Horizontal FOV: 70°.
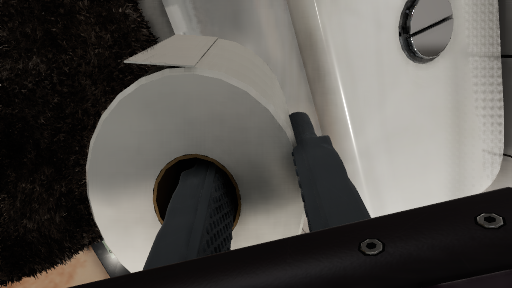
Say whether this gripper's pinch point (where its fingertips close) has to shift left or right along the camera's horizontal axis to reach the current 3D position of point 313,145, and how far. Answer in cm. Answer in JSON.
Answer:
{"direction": "right", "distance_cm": 1.9}

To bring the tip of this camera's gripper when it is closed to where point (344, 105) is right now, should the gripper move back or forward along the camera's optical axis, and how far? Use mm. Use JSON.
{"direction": "forward", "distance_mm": 68}

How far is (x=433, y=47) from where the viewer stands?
10.52 inches

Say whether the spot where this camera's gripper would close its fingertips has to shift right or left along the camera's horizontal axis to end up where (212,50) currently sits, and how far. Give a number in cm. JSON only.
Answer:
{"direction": "left", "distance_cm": 2.3}

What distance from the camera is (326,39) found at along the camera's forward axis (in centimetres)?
23.7

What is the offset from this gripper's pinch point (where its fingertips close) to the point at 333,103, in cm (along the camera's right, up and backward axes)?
(5.2, 2.9, -7.1)

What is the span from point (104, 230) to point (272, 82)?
10.4cm

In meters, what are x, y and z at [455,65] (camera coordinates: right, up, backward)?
(0.157, 0.062, -0.290)

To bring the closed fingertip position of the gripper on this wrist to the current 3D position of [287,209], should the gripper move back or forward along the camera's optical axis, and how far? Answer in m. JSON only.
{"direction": "back", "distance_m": 0.034}

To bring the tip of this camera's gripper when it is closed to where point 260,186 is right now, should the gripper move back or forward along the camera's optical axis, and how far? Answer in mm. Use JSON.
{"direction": "back", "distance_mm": 38}

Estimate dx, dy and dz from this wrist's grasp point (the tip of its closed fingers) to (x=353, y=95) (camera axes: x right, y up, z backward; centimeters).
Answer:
(6.5, 3.4, -6.8)

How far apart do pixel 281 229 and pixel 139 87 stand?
8.1 cm

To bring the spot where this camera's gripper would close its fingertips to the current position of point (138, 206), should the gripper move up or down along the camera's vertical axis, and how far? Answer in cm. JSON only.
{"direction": "down", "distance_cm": 2.5}

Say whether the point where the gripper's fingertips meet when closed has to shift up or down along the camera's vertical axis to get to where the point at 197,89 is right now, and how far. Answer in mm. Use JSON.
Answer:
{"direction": "up", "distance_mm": 20}

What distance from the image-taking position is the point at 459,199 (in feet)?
0.234

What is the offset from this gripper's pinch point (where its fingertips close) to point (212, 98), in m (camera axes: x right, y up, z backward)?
(-0.018, 0.017, 0.052)

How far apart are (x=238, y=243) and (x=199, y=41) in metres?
0.105

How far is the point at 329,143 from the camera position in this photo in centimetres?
13.6

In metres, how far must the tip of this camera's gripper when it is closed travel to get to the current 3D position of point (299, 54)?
0.111

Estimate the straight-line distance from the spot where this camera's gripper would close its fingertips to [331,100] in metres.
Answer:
0.092
